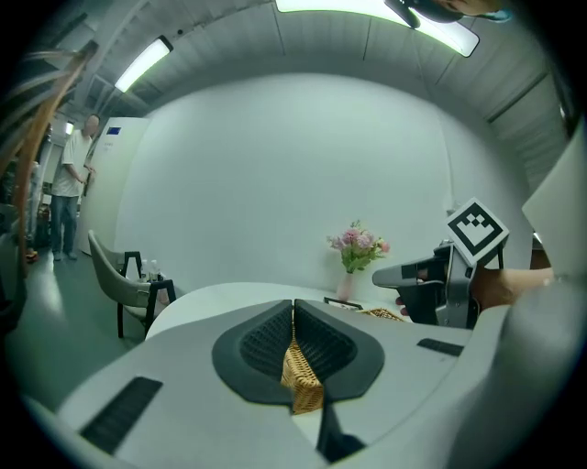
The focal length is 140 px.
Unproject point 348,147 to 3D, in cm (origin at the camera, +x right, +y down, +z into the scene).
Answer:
(29.8, -46.4, 64.9)

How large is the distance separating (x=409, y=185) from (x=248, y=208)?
883 millimetres

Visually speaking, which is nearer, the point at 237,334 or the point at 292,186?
the point at 237,334

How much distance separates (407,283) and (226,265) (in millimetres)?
798

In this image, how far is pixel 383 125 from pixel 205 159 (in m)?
1.156

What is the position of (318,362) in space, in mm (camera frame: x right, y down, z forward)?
(17, 87, 73)

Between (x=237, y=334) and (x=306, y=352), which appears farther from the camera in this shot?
(x=306, y=352)

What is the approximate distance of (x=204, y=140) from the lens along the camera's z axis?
0.801 m

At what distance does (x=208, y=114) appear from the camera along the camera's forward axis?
32.17 inches

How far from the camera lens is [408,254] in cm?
59.1

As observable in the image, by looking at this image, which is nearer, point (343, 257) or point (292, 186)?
point (343, 257)

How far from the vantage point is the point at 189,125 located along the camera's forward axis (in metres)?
0.848

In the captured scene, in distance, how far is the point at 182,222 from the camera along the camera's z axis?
796 mm

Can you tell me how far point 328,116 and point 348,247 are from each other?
2.531 feet

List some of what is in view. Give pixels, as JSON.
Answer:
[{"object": "person", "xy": [69, 182]}]

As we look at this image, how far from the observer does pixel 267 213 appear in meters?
0.702

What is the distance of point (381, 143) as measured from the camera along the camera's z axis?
2.041ft

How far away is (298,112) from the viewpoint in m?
0.700
